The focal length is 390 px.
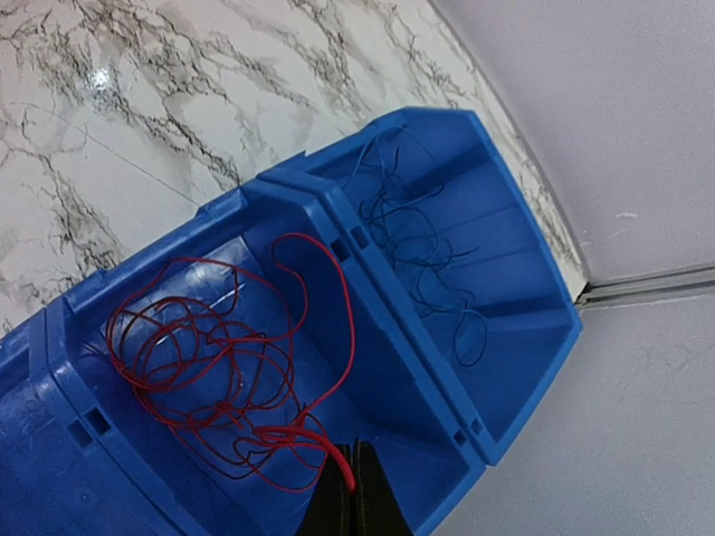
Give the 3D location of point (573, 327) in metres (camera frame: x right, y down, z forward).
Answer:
(0.184, 0.051, 0.275)

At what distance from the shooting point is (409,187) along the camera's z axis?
0.34 metres

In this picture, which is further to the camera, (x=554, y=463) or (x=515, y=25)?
(x=515, y=25)

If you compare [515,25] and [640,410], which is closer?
[640,410]

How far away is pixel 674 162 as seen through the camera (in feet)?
1.12

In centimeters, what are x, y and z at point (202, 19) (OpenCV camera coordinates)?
(-13.8, -23.2, 29.6)

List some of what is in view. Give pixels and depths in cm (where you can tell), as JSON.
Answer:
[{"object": "red cable", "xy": [212, 356]}, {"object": "dark cable", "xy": [423, 257]}, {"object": "bin", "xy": [397, 369], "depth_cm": 21.1}]

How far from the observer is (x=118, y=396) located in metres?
0.22

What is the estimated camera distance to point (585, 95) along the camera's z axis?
39.3cm

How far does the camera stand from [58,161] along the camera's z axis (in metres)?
0.23

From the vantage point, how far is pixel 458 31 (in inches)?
18.20

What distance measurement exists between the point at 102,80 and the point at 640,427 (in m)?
0.59

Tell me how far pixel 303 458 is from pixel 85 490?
0.17 m

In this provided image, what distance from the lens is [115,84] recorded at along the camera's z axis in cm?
25.3

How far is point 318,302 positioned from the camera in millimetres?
239

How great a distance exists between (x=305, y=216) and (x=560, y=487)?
34.2 centimetres

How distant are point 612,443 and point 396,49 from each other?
0.48 m

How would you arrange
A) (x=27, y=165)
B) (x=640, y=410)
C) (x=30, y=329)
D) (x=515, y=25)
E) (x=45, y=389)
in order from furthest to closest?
1. (x=515, y=25)
2. (x=640, y=410)
3. (x=27, y=165)
4. (x=30, y=329)
5. (x=45, y=389)
